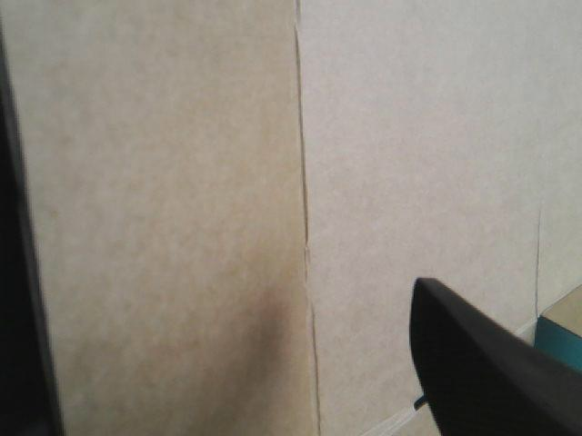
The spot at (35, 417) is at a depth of 6.3 cm.
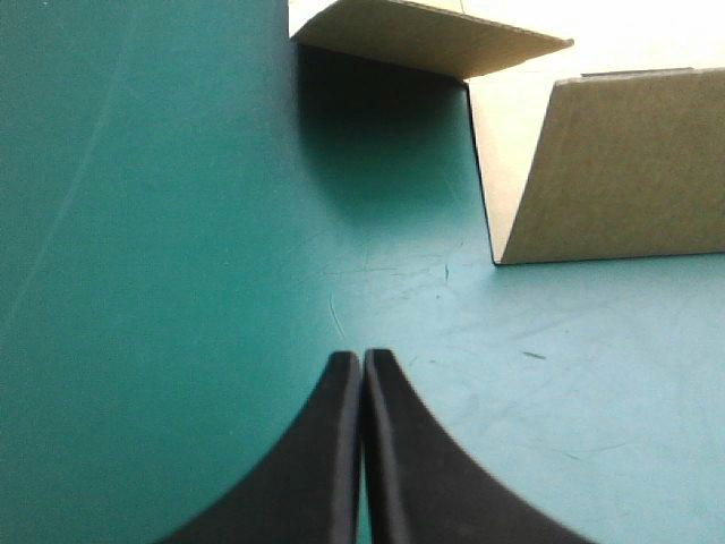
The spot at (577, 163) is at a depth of 17.7 cm.
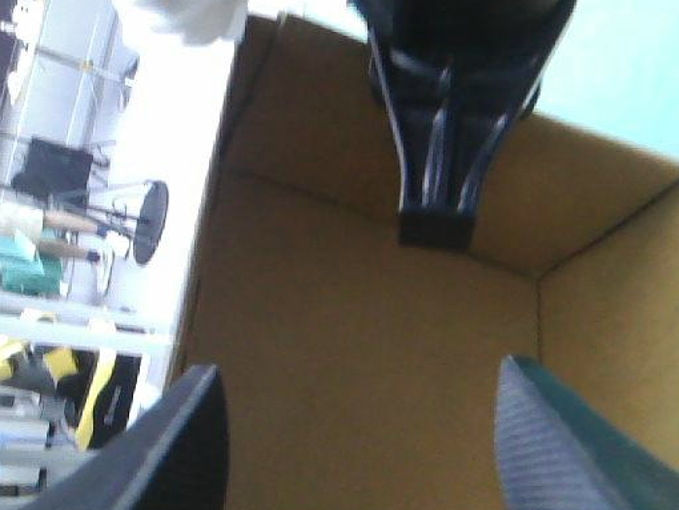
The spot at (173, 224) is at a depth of 331.2 cm.
